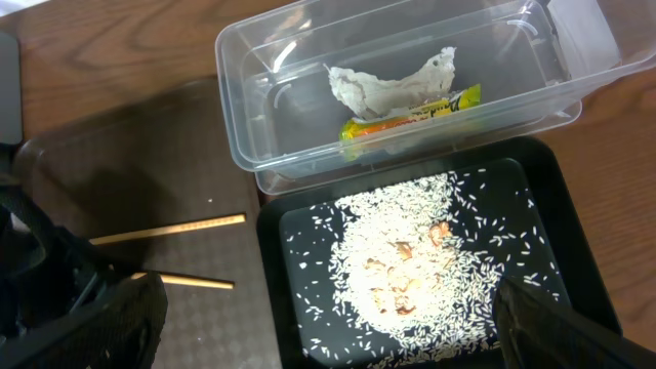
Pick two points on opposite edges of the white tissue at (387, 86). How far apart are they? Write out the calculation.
Physical size ≈ 11.8 cm
Edge pixels: (335, 96), (454, 75)
Size in the image = √((454 − 335)² + (96 − 75)²) = 121 px
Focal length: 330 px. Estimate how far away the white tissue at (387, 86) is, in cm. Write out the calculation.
Depth = focal length × physical size ÷ size in the image = 330 × 11.8 ÷ 121 = 32.2 cm
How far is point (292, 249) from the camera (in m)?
0.344
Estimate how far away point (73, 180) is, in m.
0.398
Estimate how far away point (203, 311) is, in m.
0.346
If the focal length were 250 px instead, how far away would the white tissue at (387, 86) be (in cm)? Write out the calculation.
Depth = focal length × physical size ÷ size in the image = 250 × 11.8 ÷ 121 = 24.4 cm
